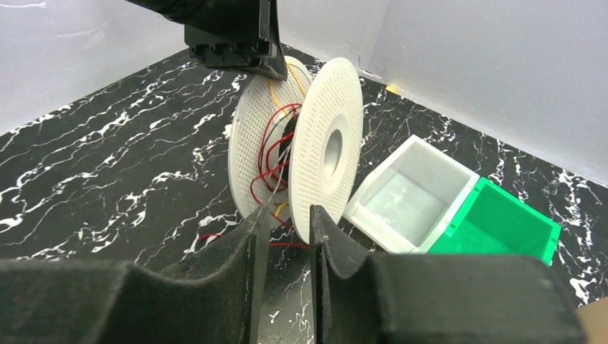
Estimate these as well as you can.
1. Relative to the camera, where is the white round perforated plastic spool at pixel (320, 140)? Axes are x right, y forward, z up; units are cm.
(1.5, 29.5, 3.3)
